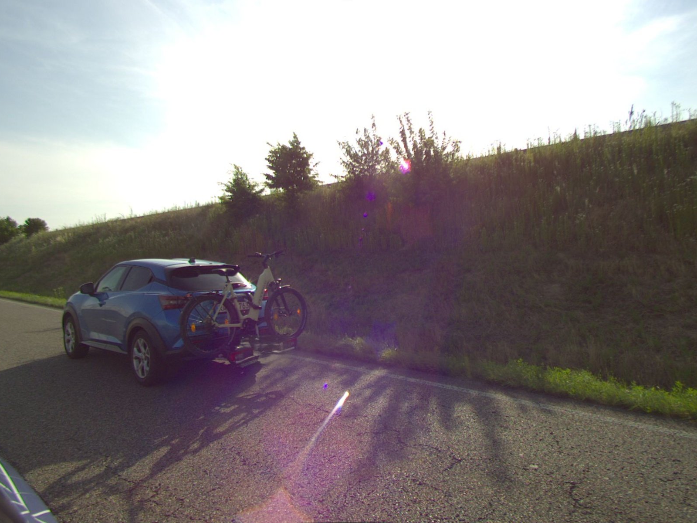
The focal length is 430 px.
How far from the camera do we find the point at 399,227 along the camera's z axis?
13.7 metres

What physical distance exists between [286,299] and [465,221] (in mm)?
9023

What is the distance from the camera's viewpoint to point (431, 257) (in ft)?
37.9

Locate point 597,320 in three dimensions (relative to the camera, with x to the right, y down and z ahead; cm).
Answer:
(424, 98, 739)

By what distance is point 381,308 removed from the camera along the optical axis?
14.3 feet

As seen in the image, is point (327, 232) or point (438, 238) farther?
point (327, 232)

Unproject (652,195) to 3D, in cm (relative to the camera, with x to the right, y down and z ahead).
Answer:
(665, -140, 946)

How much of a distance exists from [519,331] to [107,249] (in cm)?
2838

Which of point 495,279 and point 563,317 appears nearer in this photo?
point 563,317

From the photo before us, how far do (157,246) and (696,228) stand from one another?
2300 centimetres

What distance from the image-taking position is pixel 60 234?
40.9 meters

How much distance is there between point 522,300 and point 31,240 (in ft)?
195

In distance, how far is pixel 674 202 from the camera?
355 inches

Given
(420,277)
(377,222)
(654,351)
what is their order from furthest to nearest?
1. (377,222)
2. (420,277)
3. (654,351)

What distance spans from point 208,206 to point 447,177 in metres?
16.4

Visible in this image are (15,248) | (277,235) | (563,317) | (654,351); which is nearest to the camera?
(654,351)

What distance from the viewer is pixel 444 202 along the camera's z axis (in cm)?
1357

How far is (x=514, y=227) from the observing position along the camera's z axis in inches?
430

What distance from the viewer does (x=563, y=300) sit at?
26.8 ft

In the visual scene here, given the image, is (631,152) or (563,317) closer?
(563,317)

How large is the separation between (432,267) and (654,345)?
209 inches

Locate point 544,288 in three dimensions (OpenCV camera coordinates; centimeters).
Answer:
(391, 52, 863)

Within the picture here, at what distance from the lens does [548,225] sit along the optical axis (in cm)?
989
